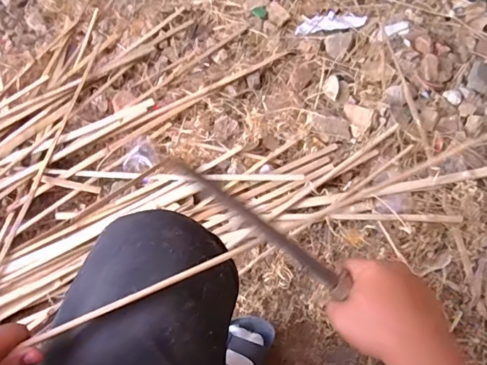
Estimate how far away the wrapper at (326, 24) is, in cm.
116.1
